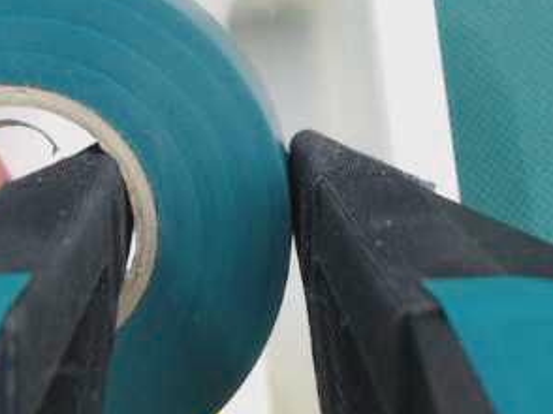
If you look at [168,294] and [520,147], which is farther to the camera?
[520,147]

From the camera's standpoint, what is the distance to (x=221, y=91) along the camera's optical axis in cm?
14.2

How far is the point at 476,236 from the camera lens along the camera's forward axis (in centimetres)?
12.0

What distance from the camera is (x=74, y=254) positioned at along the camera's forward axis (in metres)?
0.116

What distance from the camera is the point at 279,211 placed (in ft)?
0.478

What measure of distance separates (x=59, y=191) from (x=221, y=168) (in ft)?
0.070

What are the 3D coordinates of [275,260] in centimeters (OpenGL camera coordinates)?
(0.0, -0.6, -14.7)

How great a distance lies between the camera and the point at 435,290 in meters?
0.105

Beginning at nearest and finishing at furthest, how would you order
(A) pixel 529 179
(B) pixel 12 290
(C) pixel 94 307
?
1. (B) pixel 12 290
2. (C) pixel 94 307
3. (A) pixel 529 179

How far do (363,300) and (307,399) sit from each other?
0.384ft

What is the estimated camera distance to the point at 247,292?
14.7cm

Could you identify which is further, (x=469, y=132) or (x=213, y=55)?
(x=469, y=132)

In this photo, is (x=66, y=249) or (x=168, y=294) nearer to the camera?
(x=66, y=249)

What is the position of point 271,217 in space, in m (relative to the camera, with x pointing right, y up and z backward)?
(-0.001, -0.001, -0.145)

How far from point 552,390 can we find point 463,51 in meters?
0.152

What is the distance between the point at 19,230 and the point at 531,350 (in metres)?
0.052

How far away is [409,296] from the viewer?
4.17 inches

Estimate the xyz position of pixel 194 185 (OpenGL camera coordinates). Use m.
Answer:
(-0.010, 0.003, -0.144)

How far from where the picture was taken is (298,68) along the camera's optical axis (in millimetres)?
238

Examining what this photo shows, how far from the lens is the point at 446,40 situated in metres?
0.236

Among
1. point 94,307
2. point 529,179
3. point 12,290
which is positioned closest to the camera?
point 12,290

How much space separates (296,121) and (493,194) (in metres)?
0.040

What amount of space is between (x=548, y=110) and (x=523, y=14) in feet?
0.064
